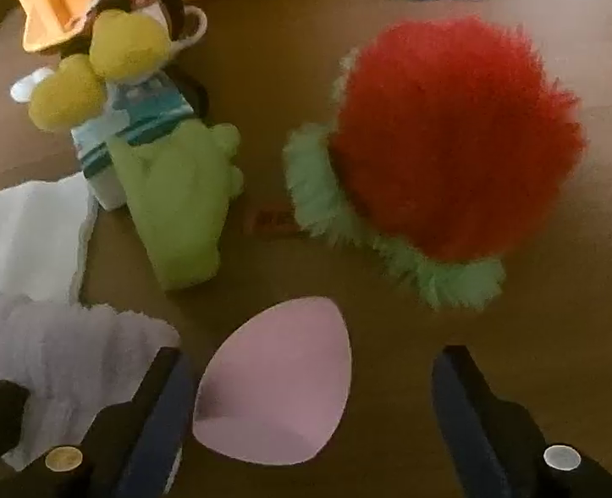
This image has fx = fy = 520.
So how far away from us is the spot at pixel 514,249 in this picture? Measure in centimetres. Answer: 16.7 centimetres.
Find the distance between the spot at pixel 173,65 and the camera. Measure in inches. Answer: 10.5 inches.
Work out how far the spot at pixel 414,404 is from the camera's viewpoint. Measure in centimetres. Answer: 14.5 centimetres.
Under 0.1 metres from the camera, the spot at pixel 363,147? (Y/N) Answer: N.
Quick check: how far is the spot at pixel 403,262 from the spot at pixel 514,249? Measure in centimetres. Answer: 3.9 centimetres.
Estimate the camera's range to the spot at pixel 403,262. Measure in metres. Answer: 0.165 metres.
